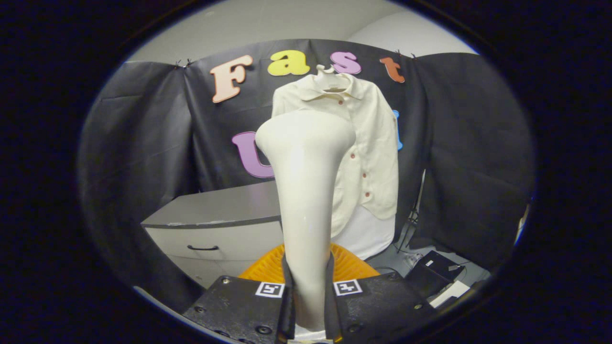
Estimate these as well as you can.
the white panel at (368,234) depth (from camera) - 53 centimetres.
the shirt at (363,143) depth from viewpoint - 47 centimetres.
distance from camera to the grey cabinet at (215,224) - 30 centimetres.
